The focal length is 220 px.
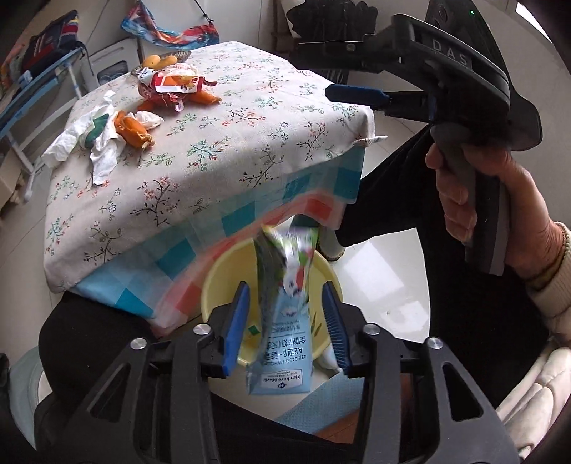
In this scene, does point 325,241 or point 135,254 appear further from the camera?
point 325,241

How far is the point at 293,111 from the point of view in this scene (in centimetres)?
25.7

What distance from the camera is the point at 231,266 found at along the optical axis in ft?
1.217

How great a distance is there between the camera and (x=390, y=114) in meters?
0.165

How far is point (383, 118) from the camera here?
1115 millimetres

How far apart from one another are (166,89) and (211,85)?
2.81 inches

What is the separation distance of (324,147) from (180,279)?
29.4 centimetres

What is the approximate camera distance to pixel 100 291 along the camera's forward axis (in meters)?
0.187

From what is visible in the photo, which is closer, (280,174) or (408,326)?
(280,174)

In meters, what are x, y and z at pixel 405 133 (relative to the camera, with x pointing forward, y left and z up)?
(1.071, -0.721, 0.588)

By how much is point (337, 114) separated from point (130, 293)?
1.198 feet

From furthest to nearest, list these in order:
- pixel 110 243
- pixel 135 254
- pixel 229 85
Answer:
pixel 229 85 > pixel 135 254 > pixel 110 243

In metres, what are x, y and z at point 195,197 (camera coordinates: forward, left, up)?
(0.216, 0.093, 0.036)

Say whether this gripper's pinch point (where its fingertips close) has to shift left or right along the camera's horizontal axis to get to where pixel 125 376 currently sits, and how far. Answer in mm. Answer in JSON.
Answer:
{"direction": "left", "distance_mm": 53}

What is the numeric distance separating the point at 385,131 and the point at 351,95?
1.102 meters

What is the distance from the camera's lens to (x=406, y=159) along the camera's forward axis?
0.291 m

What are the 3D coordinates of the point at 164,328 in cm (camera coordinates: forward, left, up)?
(30.3, 20.0, -16.2)

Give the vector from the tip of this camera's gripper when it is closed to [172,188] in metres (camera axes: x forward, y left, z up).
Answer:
(0.061, 0.108, 0.077)

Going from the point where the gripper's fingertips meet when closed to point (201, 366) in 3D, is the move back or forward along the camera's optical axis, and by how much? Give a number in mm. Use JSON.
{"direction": "back", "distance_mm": 71}

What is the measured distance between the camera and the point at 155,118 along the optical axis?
22.1 centimetres

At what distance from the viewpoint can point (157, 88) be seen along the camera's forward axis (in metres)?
0.223

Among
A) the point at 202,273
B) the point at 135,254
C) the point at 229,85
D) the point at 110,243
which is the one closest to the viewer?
the point at 110,243

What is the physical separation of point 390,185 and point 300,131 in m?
0.188

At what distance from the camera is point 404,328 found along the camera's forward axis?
1.837 ft

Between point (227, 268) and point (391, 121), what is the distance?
129.3cm

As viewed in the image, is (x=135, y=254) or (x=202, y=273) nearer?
(x=135, y=254)

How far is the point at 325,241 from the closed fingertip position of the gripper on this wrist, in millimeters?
479
